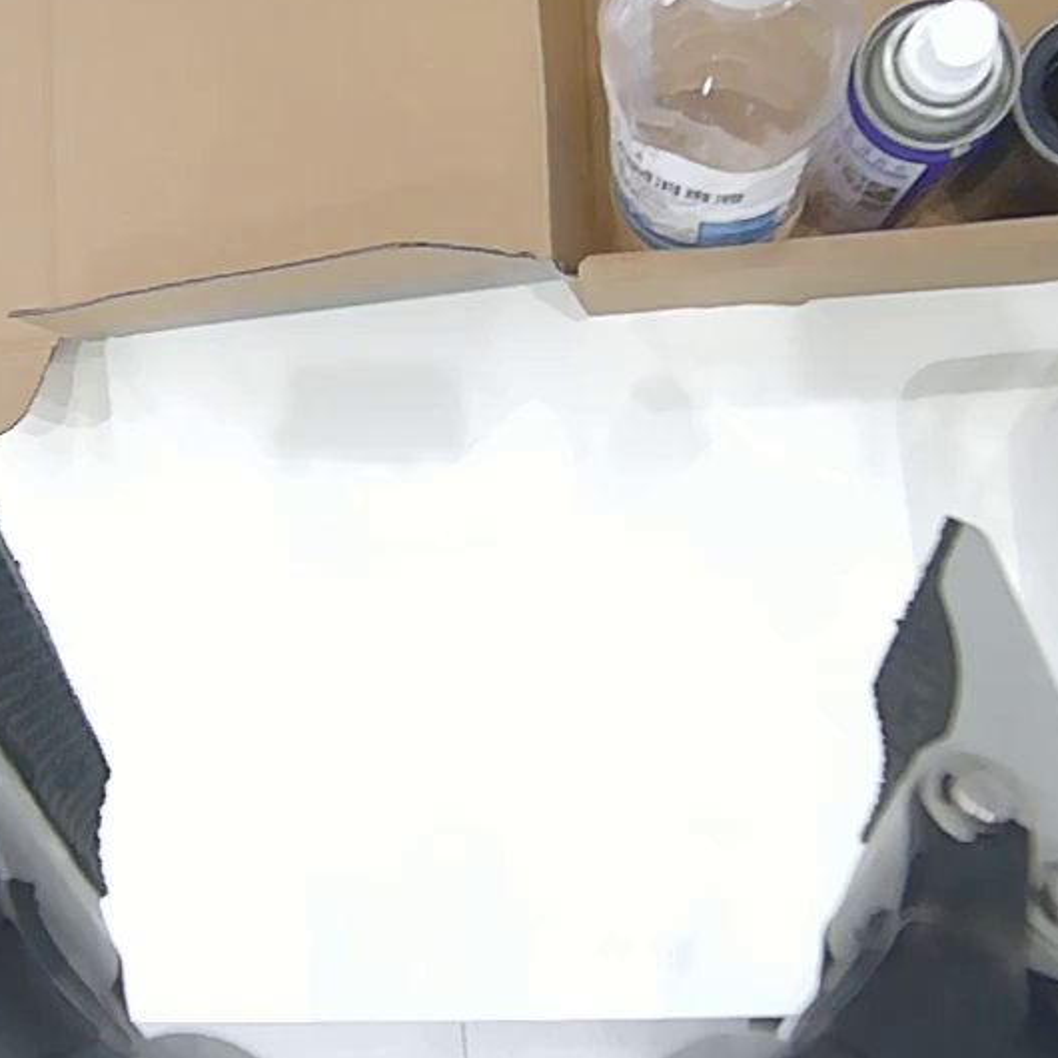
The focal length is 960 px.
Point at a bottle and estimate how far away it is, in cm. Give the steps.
Location: (725, 24)
Endpoints: (602, 38), (858, 20)
Size in the image = √((858 − 602)² + (38 − 20)²) = 257 px
Actual size ≈ 6.2 cm
Depth = focal length × actual size ÷ size in the image = 960 × 6.2 ÷ 257 = 23.2 cm
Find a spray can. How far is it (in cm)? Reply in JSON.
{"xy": [929, 90], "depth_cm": 24.8}
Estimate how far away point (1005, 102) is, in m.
0.254
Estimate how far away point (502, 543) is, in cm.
37.4
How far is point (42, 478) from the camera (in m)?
0.411
